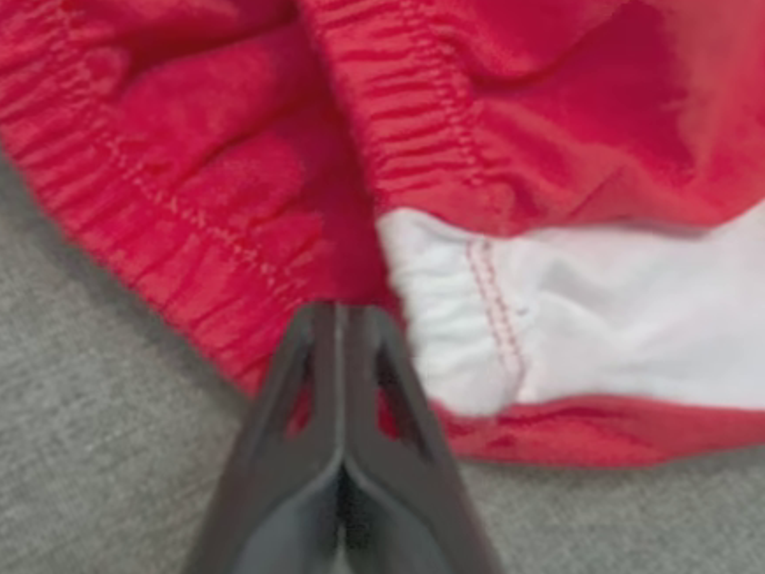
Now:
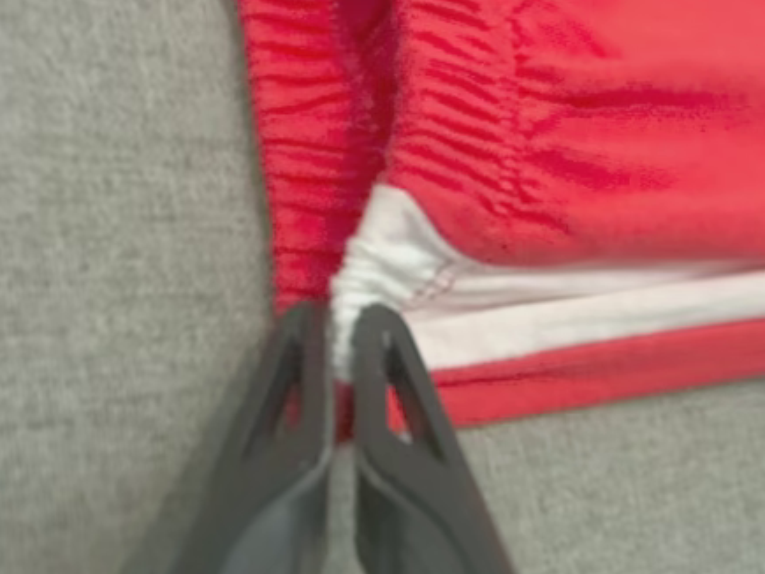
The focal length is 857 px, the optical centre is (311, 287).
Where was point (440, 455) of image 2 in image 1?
on the gripper
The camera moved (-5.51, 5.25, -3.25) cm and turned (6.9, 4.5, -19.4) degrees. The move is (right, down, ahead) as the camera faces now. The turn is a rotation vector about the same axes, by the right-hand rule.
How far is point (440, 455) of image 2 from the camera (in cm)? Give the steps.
In image 1: it moves with the camera, so can't triangulate
Depth by eye ~ 7.9 cm
